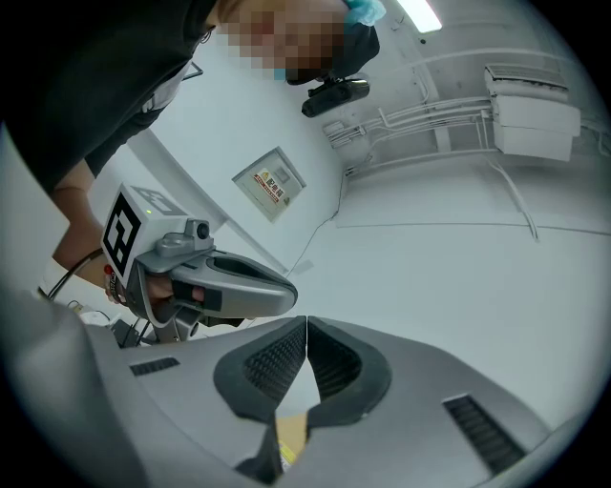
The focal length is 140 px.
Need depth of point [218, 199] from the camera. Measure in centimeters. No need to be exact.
84 centimeters
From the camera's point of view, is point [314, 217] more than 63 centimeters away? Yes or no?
Yes
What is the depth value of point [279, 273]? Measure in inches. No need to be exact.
48 inches
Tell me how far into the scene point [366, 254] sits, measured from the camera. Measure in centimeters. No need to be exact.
105 centimeters
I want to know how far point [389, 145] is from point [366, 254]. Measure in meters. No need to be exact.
1.38 meters
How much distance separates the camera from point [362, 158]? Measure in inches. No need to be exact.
63 inches
